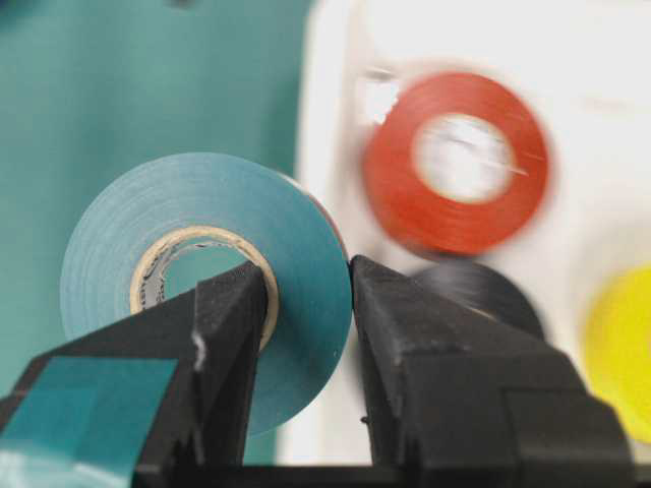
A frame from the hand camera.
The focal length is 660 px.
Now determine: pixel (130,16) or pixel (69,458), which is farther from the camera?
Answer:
Pixel (130,16).
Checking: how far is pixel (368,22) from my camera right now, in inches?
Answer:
10.7 in.
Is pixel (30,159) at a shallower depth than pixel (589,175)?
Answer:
Yes.
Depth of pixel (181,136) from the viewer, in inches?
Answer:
10.1 in.
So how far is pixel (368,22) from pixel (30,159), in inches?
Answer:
5.7 in.
